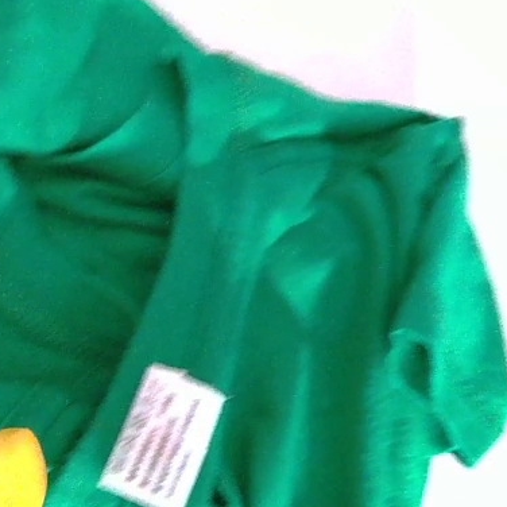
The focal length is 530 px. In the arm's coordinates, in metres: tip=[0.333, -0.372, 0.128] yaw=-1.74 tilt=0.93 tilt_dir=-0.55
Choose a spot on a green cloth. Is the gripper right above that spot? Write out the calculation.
Green cloth: at (91, 198)
Going straight down, the gripper lands at: (209, 461)
Error right in the image: about -0.035 m
Error up in the image: about 0.083 m
Image right, in the arm's axes = (cos(yaw), sin(yaw)) = (cos(-1.74), sin(-1.74)) = (-0.168, -0.986)
Image up, in the arm's axes = (-sin(yaw), cos(yaw)) = (0.986, -0.168)
Move = error right * image right + error up * image up = -0.035 * (-0.168, -0.986) + 0.083 * (0.986, -0.168) = (0.088, 0.021) m
Goal = tip + move = (0.333, -0.372) + (0.088, 0.021) = (0.421, -0.351) m
Distance to move = sqrt(0.088^2 + 0.021^2) = 0.090 m
Lined up (within 0.02 m)? 0.090 >= 0.02, so no
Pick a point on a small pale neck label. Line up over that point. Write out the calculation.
Small pale neck label: at (163, 441)
Going straight down, the gripper lands at: (209, 461)
Error right in the image: about -0.013 m
Error up in the image: about 0.004 m
Image right, in the arm's axes = (cos(yaw), sin(yaw)) = (cos(-1.74), sin(-1.74)) = (-0.168, -0.986)
Image up, in the arm's axes = (-sin(yaw), cos(yaw)) = (0.986, -0.168)
Move = error right * image right + error up * image up = -0.013 * (-0.168, -0.986) + 0.004 * (0.986, -0.168) = (0.006, 0.012) m
Goal = tip + move = (0.333, -0.372) + (0.006, 0.012) = (0.339, -0.360) m
Distance to move = sqrt(0.006^2 + 0.012^2) = 0.013 m
Lined up before moving (within 0.02 m)? 0.013 < 0.02, so yes
